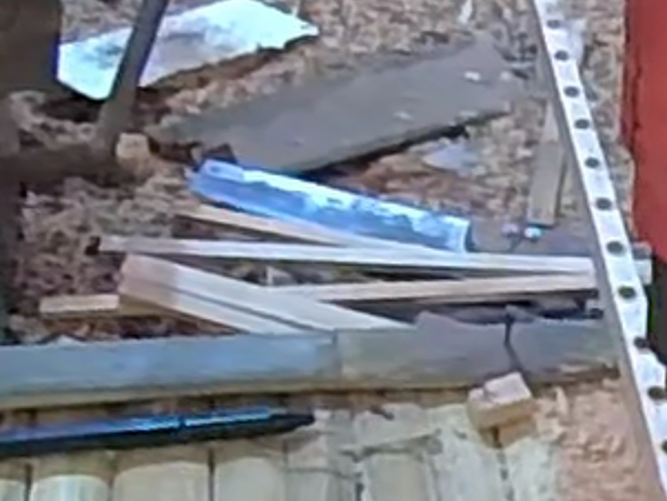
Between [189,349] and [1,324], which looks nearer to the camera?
[189,349]

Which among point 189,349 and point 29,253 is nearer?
point 189,349

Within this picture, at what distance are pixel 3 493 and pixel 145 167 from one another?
652 millimetres

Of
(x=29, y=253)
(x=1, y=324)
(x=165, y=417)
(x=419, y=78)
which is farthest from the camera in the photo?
(x=419, y=78)

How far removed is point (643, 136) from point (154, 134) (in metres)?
0.82

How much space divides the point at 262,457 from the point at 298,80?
75.2cm

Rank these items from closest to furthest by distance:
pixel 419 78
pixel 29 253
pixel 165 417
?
pixel 165 417 < pixel 29 253 < pixel 419 78

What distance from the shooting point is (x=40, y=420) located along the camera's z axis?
1.305ft

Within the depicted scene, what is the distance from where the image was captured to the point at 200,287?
0.88m

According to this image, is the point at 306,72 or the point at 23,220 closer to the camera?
the point at 23,220

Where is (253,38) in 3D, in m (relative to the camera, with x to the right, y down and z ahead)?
(-0.062, -0.165, 1.166)

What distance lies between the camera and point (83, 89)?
1050 millimetres

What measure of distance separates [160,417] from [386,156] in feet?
2.24

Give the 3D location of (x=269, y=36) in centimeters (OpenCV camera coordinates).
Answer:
(-5.0, -16.8, 116.9)

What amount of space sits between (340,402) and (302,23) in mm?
824

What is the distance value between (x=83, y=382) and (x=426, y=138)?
2.306 ft

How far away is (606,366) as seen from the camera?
0.40 m

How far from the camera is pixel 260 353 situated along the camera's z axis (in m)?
0.41

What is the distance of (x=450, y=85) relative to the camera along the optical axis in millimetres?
1119

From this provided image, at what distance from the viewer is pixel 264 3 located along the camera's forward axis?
1218 millimetres

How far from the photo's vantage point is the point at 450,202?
1030 millimetres

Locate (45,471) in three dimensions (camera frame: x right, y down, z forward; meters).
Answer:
(-0.076, 0.058, 0.387)

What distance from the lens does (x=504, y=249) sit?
0.94 meters
